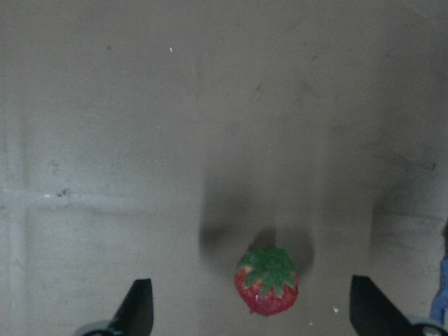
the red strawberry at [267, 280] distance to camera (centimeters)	14.8
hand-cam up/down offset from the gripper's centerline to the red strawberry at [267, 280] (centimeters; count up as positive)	+0.8
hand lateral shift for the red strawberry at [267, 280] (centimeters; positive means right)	+0.7
